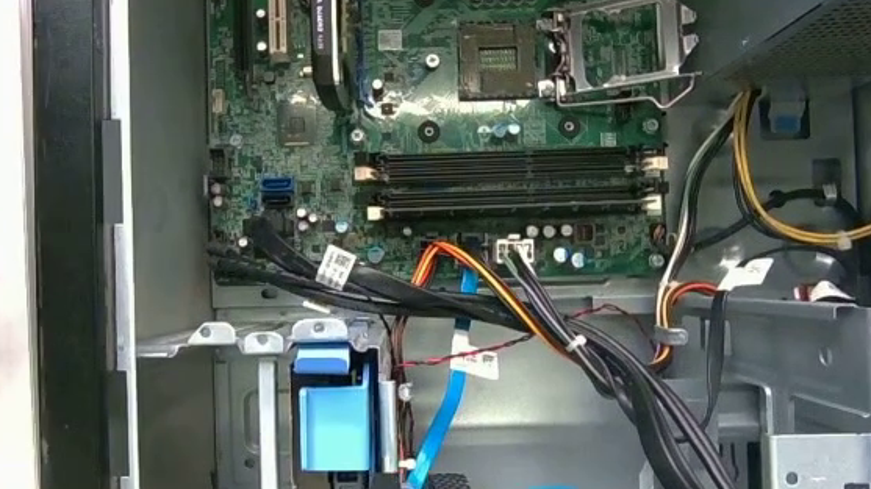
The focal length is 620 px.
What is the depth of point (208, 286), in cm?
33.5
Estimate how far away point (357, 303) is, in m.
0.275
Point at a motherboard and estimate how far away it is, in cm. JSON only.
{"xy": [404, 38], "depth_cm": 33.8}
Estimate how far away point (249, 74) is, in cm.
33.6
